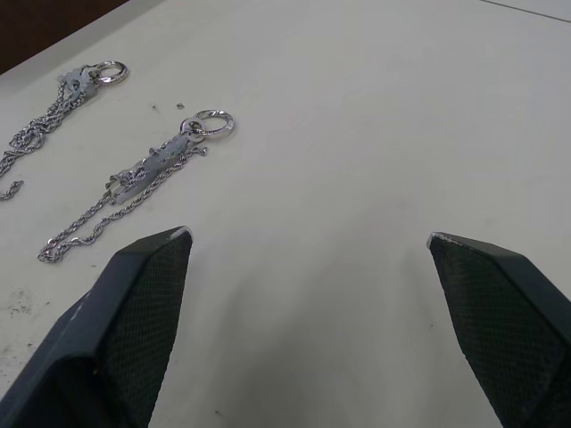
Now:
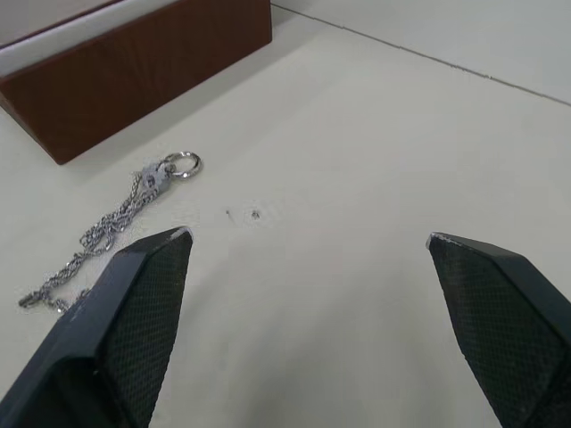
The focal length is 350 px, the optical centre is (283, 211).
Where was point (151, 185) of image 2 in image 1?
[76, 88]
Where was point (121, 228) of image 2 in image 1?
[51, 129]
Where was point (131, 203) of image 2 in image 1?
[59, 107]
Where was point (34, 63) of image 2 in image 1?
out of view
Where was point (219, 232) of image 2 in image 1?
[146, 123]
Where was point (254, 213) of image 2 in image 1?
[179, 105]
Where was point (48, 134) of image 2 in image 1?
out of view
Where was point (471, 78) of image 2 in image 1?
out of view
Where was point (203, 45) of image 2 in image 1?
out of view
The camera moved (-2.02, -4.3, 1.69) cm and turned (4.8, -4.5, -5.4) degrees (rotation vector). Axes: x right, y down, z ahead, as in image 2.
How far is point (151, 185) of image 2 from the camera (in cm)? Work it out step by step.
Match in image 1: (76, 88)
Lens distortion: small
Without the rotation = (76, 88) rotated by (-4.8, 4.5, 5.4) degrees = (126, 108)
Disparity in y = 108 − 185 = -77 px
Pixels from centre = 108 − 211 = -103 px
Depth = (focal length × move down − pixels from centre × move ahead) ÷ disparity = (350 × (-4.3) − (-103) × 1.69) ÷ (-77) = (-1505 − (-174.07)) ÷ (-77) = -1330.93 ÷ (-77) = 17.3 cm
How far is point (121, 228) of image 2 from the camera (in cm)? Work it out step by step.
Match in image 1: (51, 129)
Lens distortion: small
Without the rotation = (51, 129) rotated by (-4.8, 4.5, 5.4) degrees = (99, 144)
Disparity in y = 144 − 228 = -84 px
Pixels from centre = 144 − 211 = -67 px
Depth = (focal length × move down − pixels from centre × move ahead) ÷ disparity = (350 × (-4.3) − (-67) × 1.69) ÷ (-84) = (-1505 − (-113.23)) ÷ (-84) = -1391.77 ÷ (-84) = 16.6 cm
